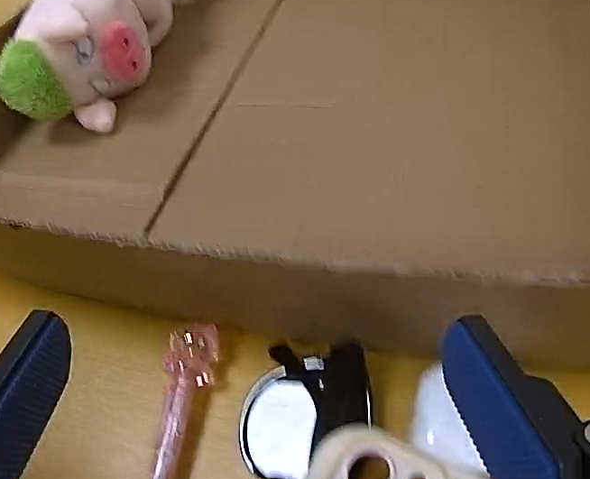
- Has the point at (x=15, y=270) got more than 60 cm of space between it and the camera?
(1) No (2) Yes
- (1)
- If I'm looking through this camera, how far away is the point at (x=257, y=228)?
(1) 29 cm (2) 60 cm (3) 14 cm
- (1)
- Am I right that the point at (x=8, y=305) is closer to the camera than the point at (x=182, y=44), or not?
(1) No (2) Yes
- (2)
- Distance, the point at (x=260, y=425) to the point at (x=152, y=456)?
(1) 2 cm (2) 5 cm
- (2)
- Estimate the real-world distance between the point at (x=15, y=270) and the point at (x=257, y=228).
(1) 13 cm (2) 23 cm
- (1)
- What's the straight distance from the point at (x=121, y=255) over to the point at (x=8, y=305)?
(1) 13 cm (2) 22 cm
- (1)
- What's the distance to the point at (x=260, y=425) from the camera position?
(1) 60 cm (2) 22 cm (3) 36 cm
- (2)
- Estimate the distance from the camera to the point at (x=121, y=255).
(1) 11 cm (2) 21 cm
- (2)
